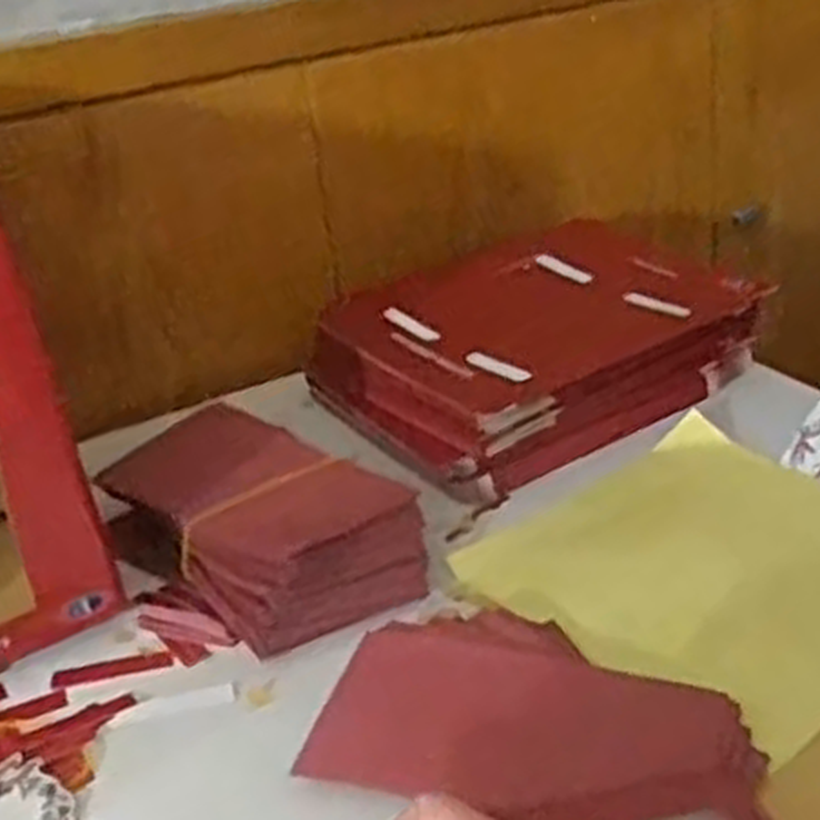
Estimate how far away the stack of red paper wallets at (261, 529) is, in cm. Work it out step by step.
Edges: (109, 465), (407, 604)
Real size ≈ 18.6 cm
Size in pixels = √((407 - 109)² + (604 - 465)²) = 329 px
Focal length ≈ 1180 px
Distance = focal length · real size / size in pixels = 1180 · 18.6 / 329 = 66.7 cm
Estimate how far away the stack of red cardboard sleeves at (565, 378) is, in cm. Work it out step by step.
Edges: (351, 426), (764, 283)
Real size ≈ 30.6 cm
Size in pixels = √((764 - 351)² + (426 - 283)²) = 437 px
Distance = focal length · real size / size in pixels = 1180 · 30.6 / 437 = 82.6 cm
